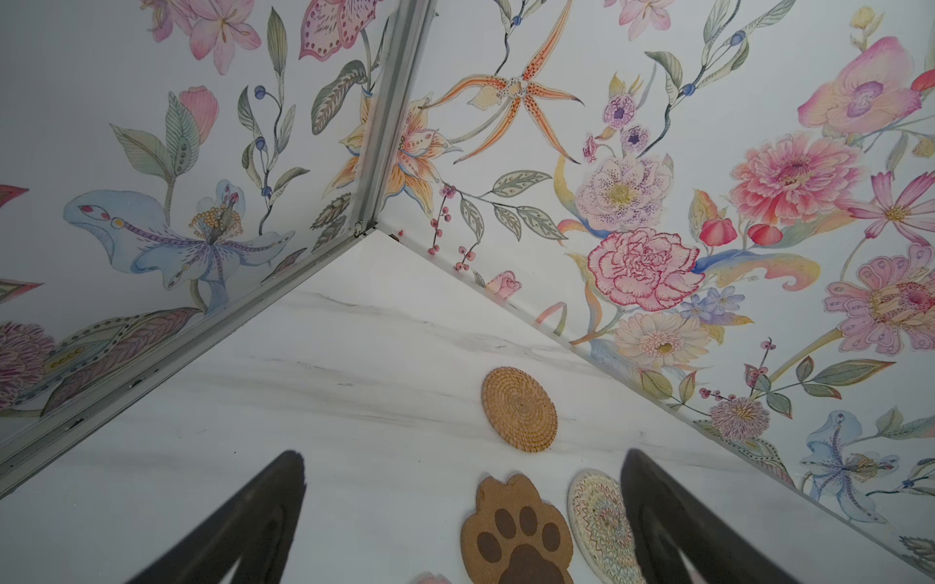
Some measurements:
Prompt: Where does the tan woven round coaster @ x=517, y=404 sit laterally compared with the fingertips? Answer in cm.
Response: right by 7.5 centimeters

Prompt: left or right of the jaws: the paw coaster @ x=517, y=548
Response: right

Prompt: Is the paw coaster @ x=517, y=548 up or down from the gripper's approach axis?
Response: down

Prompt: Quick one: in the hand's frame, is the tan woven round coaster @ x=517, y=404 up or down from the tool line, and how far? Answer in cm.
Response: down by 22.8 centimeters

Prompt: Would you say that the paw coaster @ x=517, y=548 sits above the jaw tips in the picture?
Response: no

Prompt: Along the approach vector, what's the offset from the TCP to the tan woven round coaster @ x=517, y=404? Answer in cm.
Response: approx. 24.8 centimeters

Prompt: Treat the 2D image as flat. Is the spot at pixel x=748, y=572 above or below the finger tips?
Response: below

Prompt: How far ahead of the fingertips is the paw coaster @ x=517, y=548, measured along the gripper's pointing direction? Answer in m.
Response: approx. 0.105 meters

